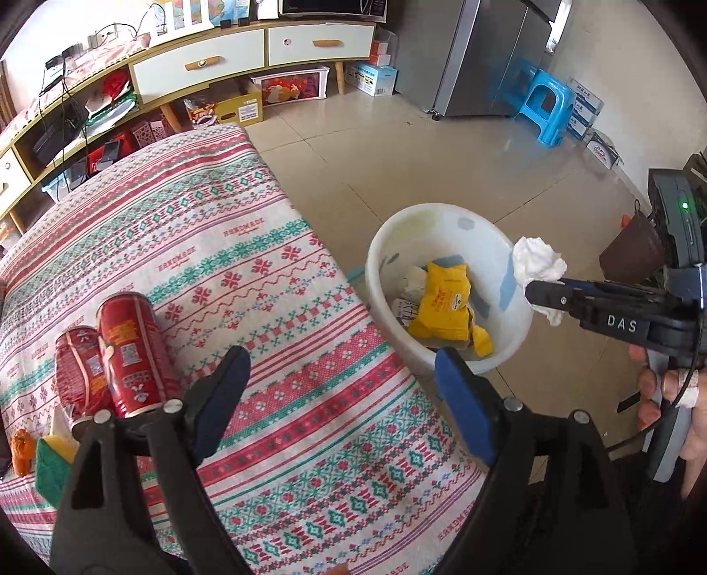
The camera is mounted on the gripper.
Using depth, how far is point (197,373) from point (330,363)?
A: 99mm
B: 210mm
A: 99mm
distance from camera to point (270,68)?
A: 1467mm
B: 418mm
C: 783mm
C: 783mm
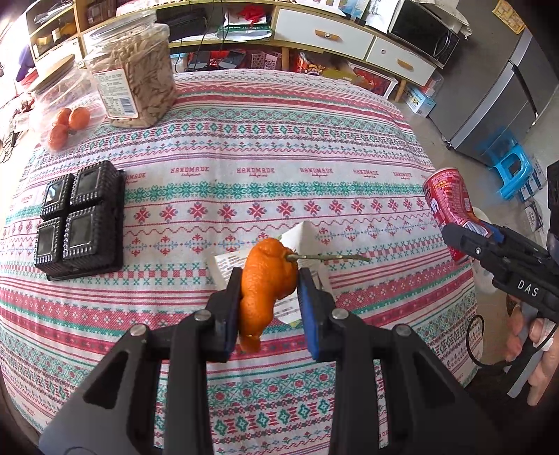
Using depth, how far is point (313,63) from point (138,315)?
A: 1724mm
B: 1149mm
B: 1149mm
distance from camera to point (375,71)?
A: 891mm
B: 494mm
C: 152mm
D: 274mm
A: 891mm
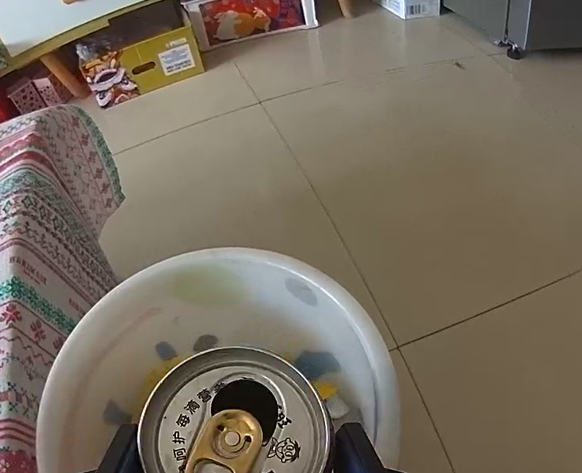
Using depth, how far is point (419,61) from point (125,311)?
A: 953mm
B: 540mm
A: 953mm
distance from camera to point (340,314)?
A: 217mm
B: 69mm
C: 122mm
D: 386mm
A: 217mm
